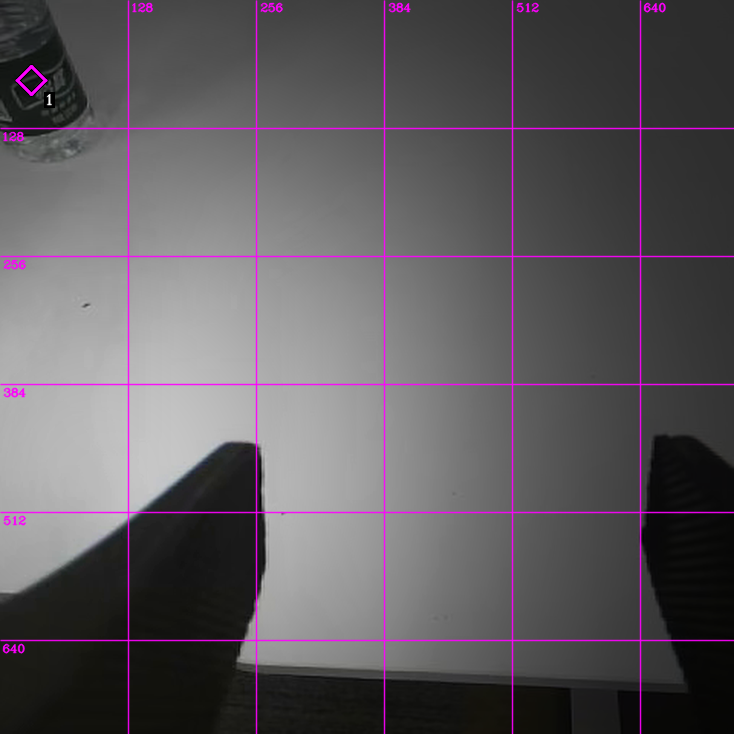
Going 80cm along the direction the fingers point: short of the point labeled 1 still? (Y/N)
N
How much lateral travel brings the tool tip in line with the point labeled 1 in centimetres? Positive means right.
-24.2
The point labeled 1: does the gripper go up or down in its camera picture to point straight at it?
up
